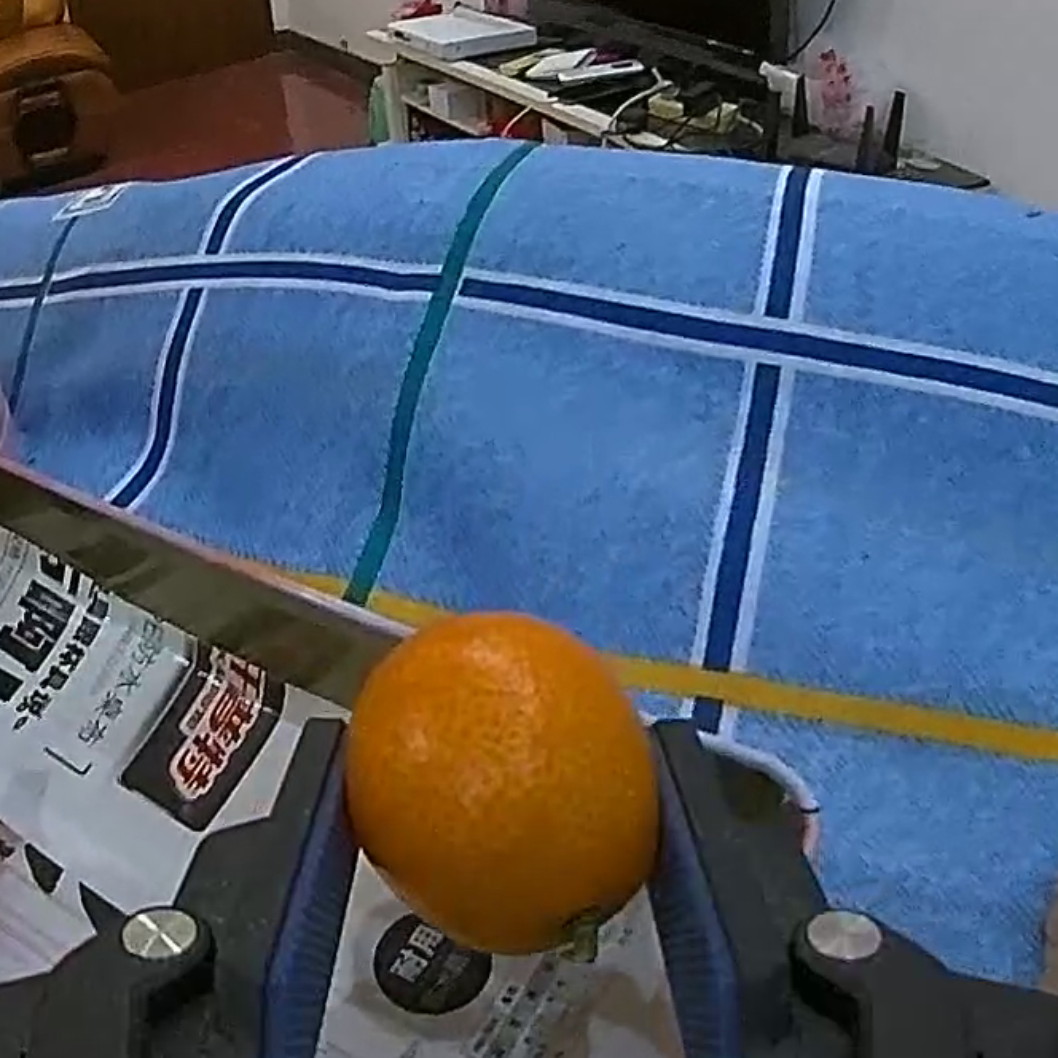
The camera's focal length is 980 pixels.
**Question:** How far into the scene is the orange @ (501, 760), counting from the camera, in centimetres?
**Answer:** Estimated at 9.7 centimetres.

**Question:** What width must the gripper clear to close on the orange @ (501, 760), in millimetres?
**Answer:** 33 millimetres wide.

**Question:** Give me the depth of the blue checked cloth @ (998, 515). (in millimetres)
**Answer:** Maybe 189 millimetres.

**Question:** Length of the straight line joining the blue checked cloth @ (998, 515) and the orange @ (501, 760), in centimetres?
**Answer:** It's about 14.3 centimetres.

